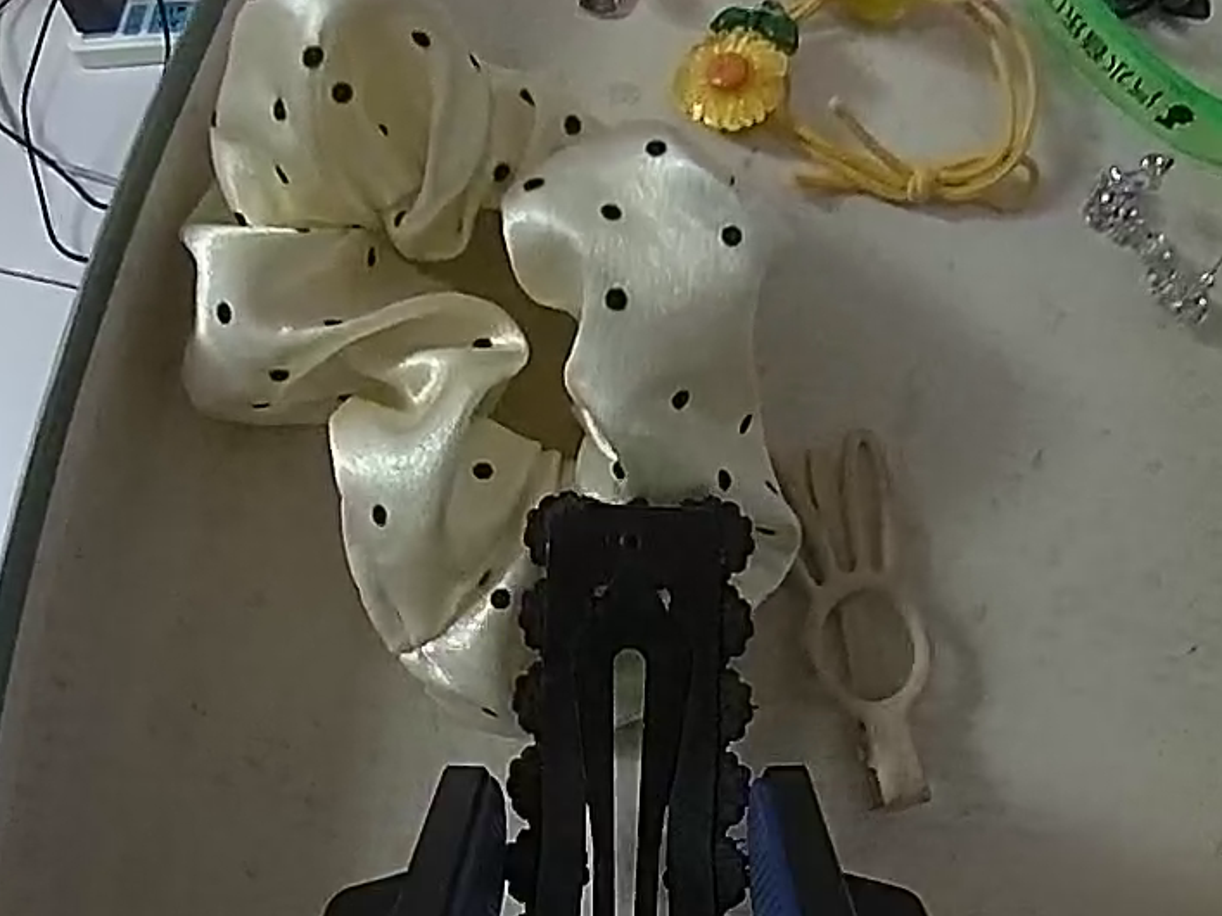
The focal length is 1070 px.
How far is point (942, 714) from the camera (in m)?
0.15
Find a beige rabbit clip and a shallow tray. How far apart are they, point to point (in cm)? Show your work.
Beige rabbit clip: at (840, 493), depth ≈ 15.6 cm
Shallow tray: at (1186, 821), depth ≈ 15.3 cm
Offset in the image plane ≈ 8.1 cm
Depth offset = 15.6 − 15.3 = 0.3 cm
Straight-line distance = √(offset in the image plane² + depth offset²) = √(8.1² + 0.3²) = 8.1 cm
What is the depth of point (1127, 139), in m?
0.18
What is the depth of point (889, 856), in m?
0.15
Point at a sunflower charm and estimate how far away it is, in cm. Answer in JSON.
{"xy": [735, 73], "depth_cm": 16.0}
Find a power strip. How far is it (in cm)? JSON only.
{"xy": [140, 40], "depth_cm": 74.5}
